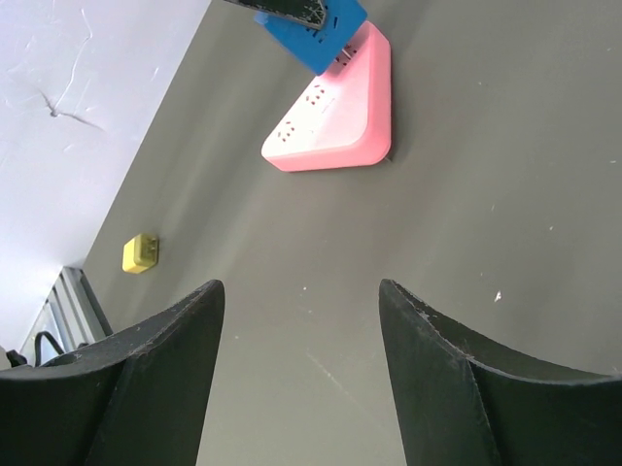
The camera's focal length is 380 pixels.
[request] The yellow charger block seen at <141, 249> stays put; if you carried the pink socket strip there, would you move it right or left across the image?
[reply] left
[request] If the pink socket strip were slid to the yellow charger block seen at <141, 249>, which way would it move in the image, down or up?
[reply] down
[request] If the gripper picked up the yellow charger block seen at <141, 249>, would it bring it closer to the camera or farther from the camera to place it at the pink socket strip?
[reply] closer
